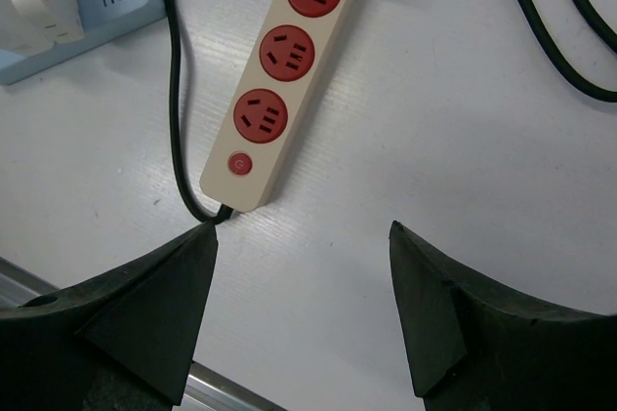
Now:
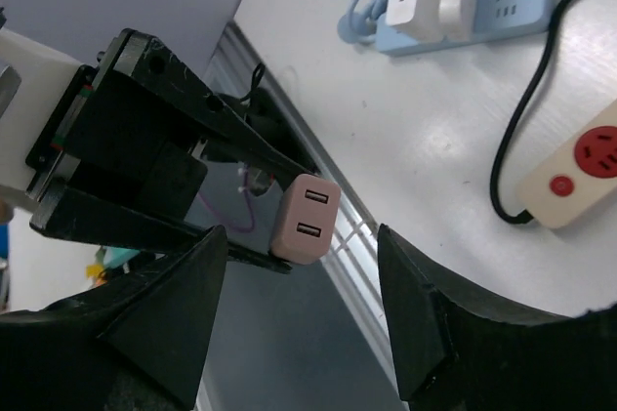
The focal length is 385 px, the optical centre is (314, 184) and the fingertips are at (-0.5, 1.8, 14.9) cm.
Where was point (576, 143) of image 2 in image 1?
[233, 115]
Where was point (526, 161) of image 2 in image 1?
[204, 153]
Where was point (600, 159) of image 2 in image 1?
[260, 124]
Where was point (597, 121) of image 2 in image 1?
[241, 88]
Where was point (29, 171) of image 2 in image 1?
out of view
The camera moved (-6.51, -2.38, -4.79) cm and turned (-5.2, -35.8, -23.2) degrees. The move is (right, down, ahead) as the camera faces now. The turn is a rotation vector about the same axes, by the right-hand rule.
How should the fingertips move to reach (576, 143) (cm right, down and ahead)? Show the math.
Same point in image 1: (233, 115)
Lens distortion: small
Without the rotation = (233, 115) rotated by (5.2, 35.8, 23.2) degrees = (527, 93)
Shift in y = 93 - 143 = -50 px
Pixels from centre = 93 - 184 = -91 px
Depth = (focal length * move down - pixels from centre * move ahead) / shift = (385 * (-2.38) - (-91) * (-4.79)) / (-50) = (-916.3 - 435.89) / (-50) = -1352.19 / (-50) = 27.0 cm
Right of the camera: about 18.6 cm
Down from the camera: about -3.0 cm
From the fingertips = (right, down, depth) - fingertips = (18.6, -3.0, 27.0) - (-0.5, 1.8, 14.9) = (19.1, -4.8, 12.1) cm
Would the fingertips close on that exact spot? no
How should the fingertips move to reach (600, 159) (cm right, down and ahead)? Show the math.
Same point in image 1: (260, 124)
Lens distortion: small
Without the rotation = (260, 124) rotated by (5.2, 35.8, 23.2) degrees = (555, 112)
Shift in y = 112 - 159 = -47 px
Pixels from centre = 112 - 184 = -72 px
Depth = (focal length * move down - pixels from centre * move ahead) / shift = (385 * (-2.38) - (-72) * (-4.79)) / (-47) = (-916.3 - 344.88) / (-47) = -1261.18 / (-47) = 26.8 cm
Right of the camera: about 20.2 cm
Down from the camera: about -1.8 cm
From the fingertips = (right, down, depth) - fingertips = (20.2, -1.8, 26.8) - (-0.5, 1.8, 14.9) = (20.7, -3.6, 11.9) cm
Would the fingertips close on that exact spot? no
